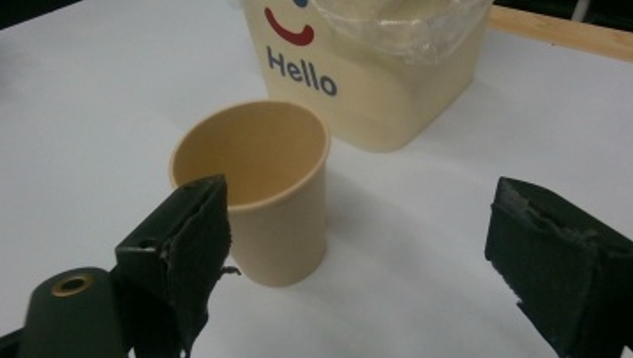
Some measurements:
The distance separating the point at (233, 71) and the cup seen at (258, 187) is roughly 19.8 centimeters.
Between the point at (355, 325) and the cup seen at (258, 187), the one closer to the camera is the point at (355, 325).
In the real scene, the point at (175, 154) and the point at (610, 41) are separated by 43.3 centimeters, point to point.
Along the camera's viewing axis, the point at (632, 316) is 6.6 centimeters out.
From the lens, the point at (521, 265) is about 8.5 centimeters away.
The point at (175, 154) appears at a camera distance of 17.7 centimeters.
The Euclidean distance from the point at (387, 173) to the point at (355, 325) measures 10.9 centimeters.
